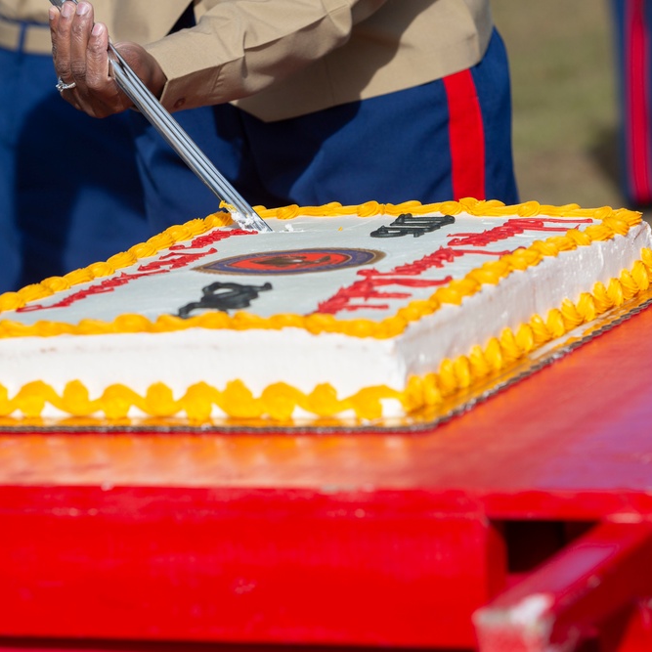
End to end, the round emblem @ (292, 262) spans about 0.13 meters.
Measured from the camera, the closer of the round emblem @ (292, 262) and the silver cake board @ (314, 423) is the silver cake board.
In this image, the depth of the white frosted cake @ (282, 318) is roughly 1.31 meters.
The distance from the silver cake board @ (314, 423) to the white frosted cake @ (282, 318) is 0.07 meters.
